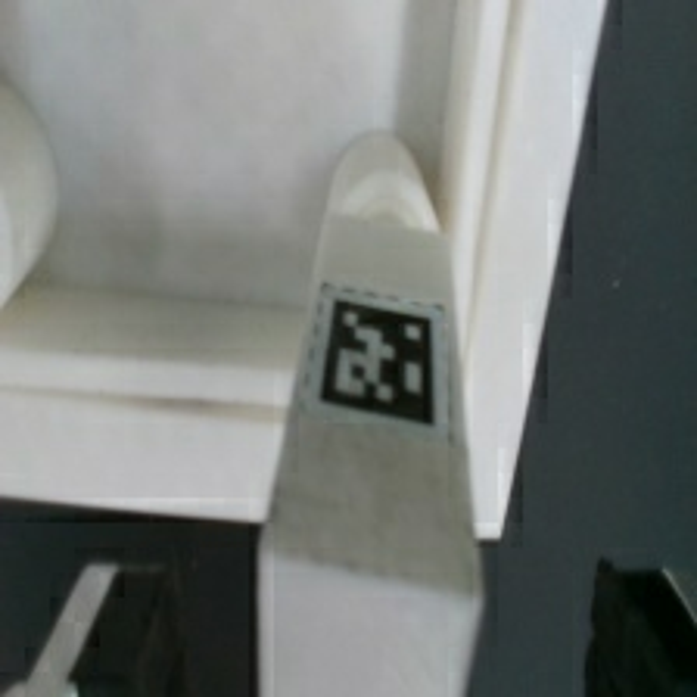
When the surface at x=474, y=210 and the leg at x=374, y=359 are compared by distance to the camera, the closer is the leg at x=374, y=359.
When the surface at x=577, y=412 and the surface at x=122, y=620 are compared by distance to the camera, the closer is the surface at x=122, y=620.
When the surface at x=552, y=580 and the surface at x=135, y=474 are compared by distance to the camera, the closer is the surface at x=135, y=474.
